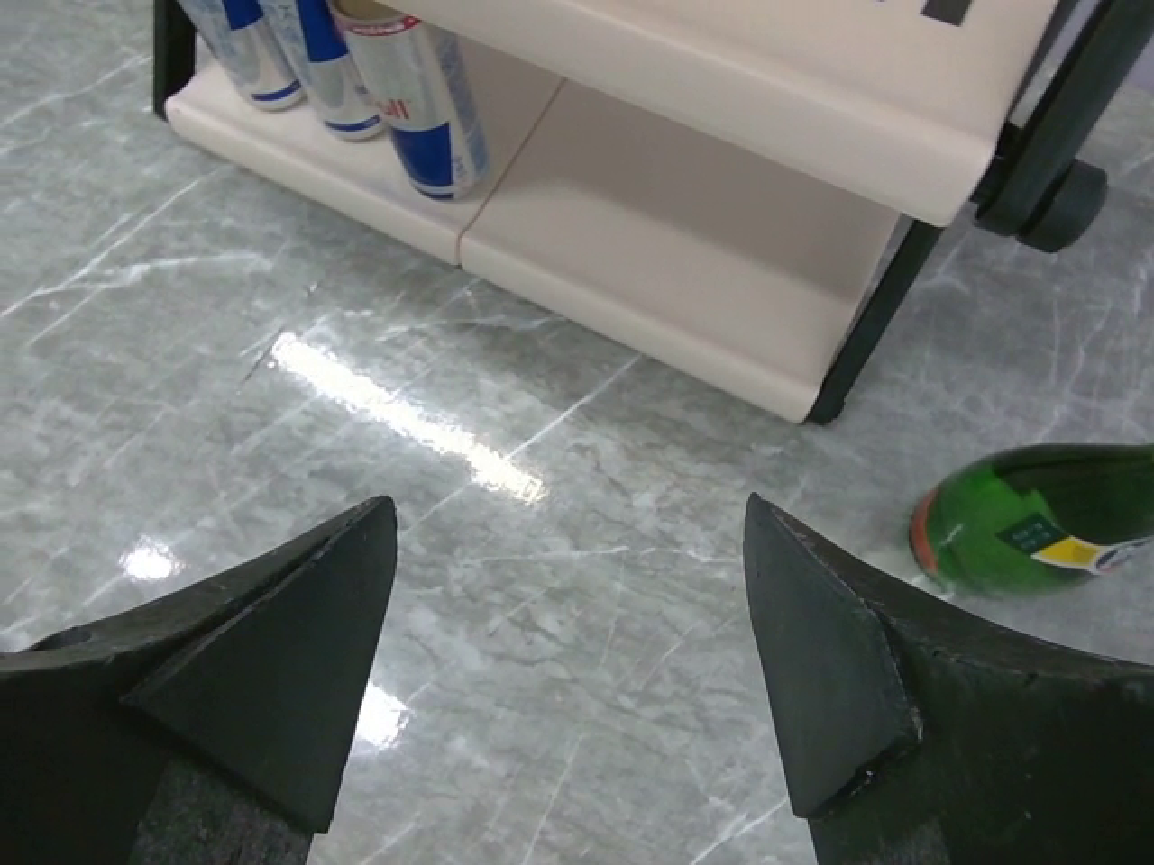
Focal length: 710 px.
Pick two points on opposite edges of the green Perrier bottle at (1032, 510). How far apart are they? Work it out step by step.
Actual size ≈ 6.5 cm
Endpoints: (1032, 447), (1032, 591)
Size in the image = 591 - 447 = 144 px
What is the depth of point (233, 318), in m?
0.450
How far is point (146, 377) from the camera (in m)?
0.441
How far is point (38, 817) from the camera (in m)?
0.059
